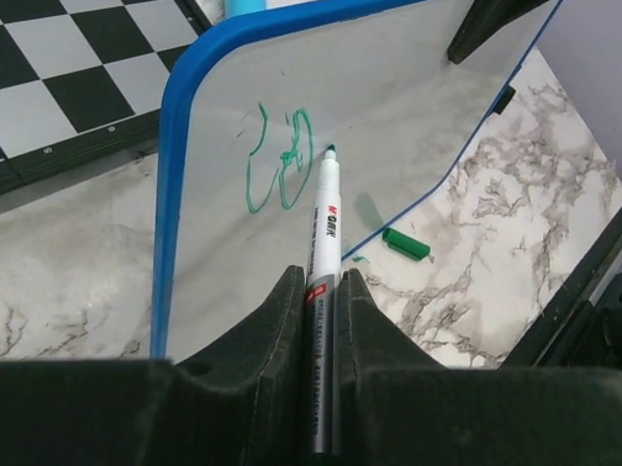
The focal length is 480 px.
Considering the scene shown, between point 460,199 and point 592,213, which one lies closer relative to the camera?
point 460,199

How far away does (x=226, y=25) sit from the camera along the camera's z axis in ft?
0.371

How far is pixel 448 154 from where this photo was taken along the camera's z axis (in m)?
0.375

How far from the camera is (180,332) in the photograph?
22.4 centimetres

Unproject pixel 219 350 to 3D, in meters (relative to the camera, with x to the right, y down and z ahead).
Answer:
(-0.016, 0.020, 0.086)

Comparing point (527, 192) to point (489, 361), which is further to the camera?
point (527, 192)

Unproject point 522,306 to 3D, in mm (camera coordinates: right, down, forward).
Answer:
(200, 69, 444)

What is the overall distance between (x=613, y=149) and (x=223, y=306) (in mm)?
683

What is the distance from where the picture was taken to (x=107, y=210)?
285 mm

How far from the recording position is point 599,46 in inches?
25.24

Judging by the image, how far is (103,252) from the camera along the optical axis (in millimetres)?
275

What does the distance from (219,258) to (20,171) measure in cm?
12.5

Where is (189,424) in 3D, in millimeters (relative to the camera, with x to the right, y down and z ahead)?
(-8, 13, 35)

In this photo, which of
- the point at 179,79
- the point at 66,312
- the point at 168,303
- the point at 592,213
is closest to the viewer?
the point at 179,79

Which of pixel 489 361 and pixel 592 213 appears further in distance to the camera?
pixel 592 213

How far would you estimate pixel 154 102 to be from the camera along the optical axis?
299 mm

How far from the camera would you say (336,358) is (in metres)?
0.082

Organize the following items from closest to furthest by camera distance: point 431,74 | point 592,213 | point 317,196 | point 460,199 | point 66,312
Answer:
point 317,196, point 431,74, point 66,312, point 460,199, point 592,213

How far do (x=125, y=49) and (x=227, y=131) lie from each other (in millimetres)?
202

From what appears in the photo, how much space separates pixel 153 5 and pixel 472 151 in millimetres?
324

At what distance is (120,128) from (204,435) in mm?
274

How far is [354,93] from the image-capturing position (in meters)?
0.180

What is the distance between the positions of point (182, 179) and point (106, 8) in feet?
0.736
